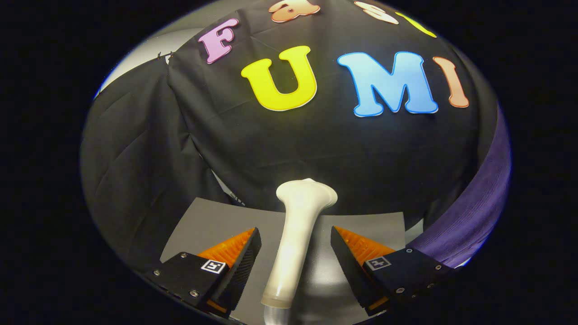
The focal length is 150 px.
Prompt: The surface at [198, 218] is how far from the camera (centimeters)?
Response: Around 32.2 centimeters.

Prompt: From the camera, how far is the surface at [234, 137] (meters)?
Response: Estimated at 0.659 meters.

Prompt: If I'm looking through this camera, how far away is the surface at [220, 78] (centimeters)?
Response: 47.3 centimeters.

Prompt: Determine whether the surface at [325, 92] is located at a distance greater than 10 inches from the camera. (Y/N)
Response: Y

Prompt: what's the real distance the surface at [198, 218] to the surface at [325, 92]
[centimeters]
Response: Somewhere around 61.6 centimeters.

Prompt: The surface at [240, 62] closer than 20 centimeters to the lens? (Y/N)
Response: N

